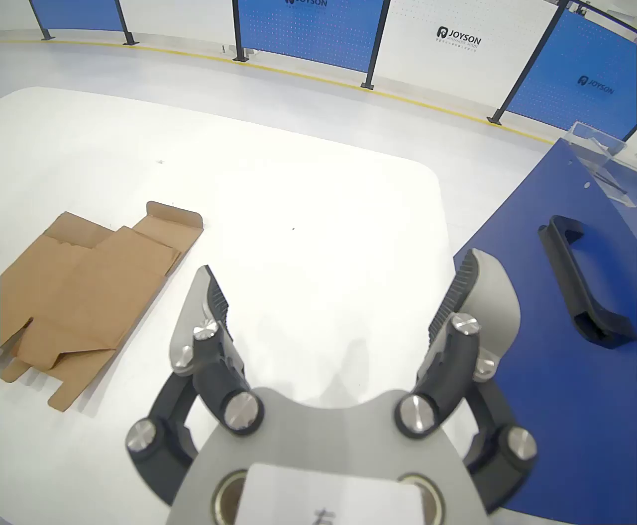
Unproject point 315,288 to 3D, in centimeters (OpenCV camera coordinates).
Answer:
(-0.9, 4.5, 28.1)

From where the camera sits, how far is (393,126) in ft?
7.171

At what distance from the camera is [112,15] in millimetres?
2463

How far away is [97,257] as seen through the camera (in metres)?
0.244

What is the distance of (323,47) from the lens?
97.69 inches

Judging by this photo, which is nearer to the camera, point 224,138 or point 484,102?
point 224,138

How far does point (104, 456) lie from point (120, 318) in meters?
0.114

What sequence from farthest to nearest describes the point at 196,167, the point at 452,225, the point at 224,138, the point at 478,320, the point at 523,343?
the point at 452,225 → the point at 224,138 → the point at 196,167 → the point at 523,343 → the point at 478,320

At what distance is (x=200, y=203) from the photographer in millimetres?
336

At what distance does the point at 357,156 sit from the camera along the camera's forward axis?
0.464m

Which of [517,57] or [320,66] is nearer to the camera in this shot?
[517,57]

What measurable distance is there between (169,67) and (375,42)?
216.4 cm

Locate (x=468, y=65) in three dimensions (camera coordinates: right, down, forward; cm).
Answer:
(142.7, -183.6, 226.9)

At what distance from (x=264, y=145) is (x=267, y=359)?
0.376 m

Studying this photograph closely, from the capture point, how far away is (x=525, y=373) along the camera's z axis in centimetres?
22.4

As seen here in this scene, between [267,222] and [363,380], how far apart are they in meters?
0.227

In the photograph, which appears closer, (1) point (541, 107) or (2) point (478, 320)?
(2) point (478, 320)

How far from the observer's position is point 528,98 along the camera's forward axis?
2289 millimetres

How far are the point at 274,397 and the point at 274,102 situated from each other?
255.3cm

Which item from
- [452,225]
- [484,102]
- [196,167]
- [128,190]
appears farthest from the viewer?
[484,102]

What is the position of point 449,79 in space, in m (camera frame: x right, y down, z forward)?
(1.301, -1.775, 2.409)

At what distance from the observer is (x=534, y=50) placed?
78.93 inches

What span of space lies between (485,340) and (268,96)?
265.6 centimetres
